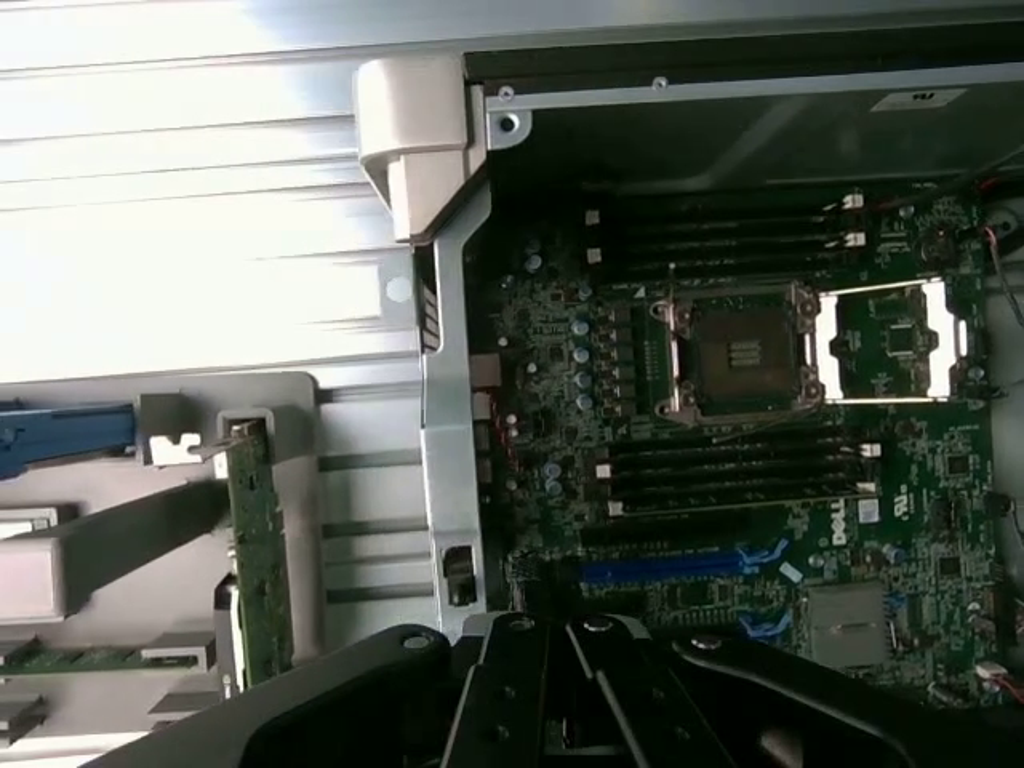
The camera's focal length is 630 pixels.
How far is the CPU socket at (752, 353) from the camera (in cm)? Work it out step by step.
Real span ≈ 8.0 cm
Opposite edges: (671, 358), (815, 350)
Span in the image = √((815 - 671)² + (358 - 350)²) = 144 px
Distance = focal length · real span / span in the image = 630 · 8.0 / 144 = 35.0 cm
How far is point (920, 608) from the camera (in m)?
0.36
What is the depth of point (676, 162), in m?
0.31
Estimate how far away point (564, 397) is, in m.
0.35
